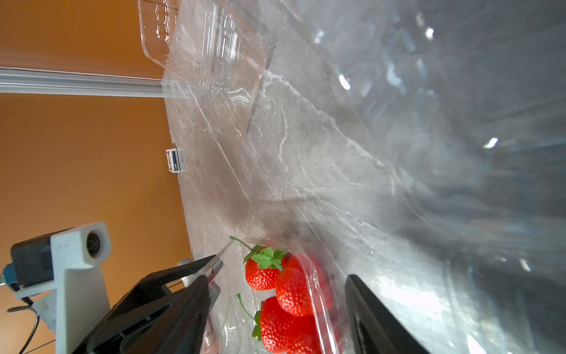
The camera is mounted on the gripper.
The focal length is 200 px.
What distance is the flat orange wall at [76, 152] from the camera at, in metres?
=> Approximately 0.553 m.
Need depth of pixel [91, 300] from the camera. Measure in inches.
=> Approximately 6.7 in.
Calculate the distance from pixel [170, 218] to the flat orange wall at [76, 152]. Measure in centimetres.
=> Approximately 30.3 cm.
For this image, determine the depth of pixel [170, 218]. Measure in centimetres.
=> Approximately 67.2 cm.
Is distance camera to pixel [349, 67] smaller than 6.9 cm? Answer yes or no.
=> No.
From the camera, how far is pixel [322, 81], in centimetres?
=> Approximately 12.8 cm.
